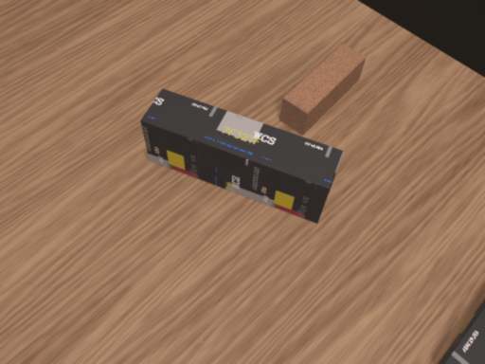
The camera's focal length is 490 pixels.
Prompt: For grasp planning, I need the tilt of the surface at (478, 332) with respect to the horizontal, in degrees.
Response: 0

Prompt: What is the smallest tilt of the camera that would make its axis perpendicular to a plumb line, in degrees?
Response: 58

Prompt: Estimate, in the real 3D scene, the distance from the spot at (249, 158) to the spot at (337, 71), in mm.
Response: 111

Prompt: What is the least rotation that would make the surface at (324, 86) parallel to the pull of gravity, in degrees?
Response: 89

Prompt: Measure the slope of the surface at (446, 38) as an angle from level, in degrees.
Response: 90

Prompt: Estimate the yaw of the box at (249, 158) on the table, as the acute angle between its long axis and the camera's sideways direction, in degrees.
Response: 23

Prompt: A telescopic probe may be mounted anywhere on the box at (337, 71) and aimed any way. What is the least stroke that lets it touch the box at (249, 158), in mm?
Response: 34

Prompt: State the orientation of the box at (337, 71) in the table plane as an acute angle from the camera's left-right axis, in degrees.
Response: 49

